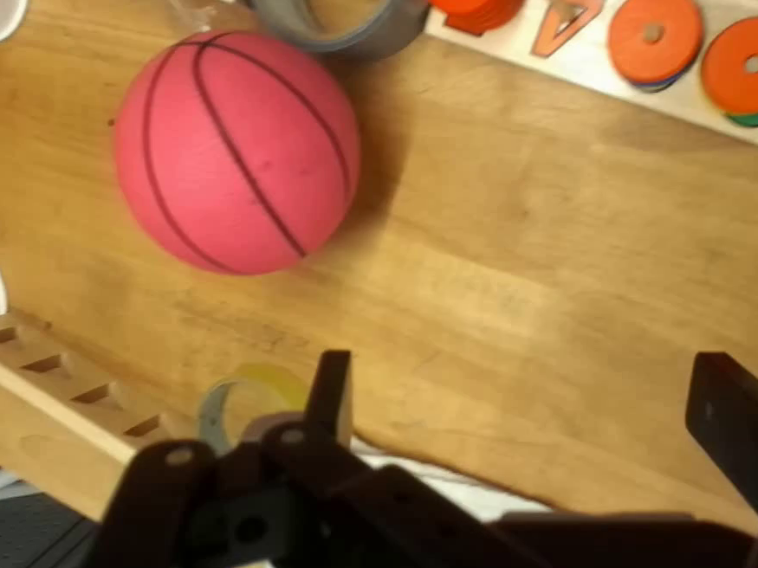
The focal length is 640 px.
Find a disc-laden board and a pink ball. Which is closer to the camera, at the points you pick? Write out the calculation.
Disc-laden board: pixel (552, 38), depth ≈ 29.9 cm
Pink ball: pixel (236, 125), depth ≈ 27.0 cm
Depths: 27.0 < 29.9
Closer: pink ball
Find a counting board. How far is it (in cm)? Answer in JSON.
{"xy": [579, 62], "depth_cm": 29.8}
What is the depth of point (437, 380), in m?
0.372
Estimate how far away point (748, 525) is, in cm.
32.2
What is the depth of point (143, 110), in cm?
27.9
